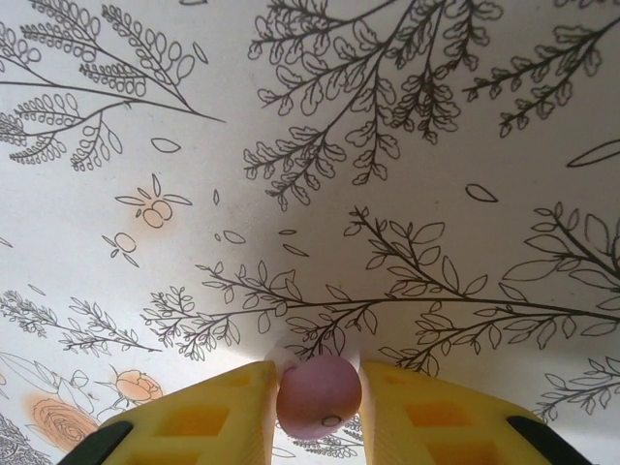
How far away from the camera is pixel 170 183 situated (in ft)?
0.266

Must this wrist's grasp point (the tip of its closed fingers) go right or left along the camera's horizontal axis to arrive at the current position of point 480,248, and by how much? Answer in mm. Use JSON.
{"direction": "right", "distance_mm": 29}

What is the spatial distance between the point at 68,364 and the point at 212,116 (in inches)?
4.28

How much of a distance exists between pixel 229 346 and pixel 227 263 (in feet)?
0.088

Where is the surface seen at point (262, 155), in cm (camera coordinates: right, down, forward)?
(-1.0, -1.5, 7.2)

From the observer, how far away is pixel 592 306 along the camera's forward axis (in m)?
0.068

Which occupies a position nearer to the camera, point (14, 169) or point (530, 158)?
point (530, 158)

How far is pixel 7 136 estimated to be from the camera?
0.087m

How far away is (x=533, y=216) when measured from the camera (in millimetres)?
64

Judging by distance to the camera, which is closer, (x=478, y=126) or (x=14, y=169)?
(x=478, y=126)

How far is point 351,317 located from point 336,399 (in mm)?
19

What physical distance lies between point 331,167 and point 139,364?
9.1 cm

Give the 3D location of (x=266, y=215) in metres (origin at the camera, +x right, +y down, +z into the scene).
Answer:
(-0.009, -0.003, 0.078)

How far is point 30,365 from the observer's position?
135mm

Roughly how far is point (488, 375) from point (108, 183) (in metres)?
0.095

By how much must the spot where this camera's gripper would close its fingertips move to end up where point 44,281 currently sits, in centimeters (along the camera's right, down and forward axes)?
(-8.0, -2.1, 1.7)

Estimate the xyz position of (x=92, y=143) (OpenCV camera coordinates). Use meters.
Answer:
(-0.048, -0.019, 0.082)

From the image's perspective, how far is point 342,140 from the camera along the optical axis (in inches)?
2.63

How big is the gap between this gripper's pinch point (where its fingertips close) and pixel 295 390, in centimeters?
0.9

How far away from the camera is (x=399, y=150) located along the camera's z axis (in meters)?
0.065

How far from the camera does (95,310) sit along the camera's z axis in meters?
0.109

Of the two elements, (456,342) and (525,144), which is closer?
(525,144)

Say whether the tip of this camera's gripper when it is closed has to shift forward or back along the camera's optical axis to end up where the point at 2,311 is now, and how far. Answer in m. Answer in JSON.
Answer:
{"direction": "forward", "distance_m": 0.030}

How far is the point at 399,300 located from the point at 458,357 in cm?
1.9

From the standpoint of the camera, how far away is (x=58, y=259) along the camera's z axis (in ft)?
0.339
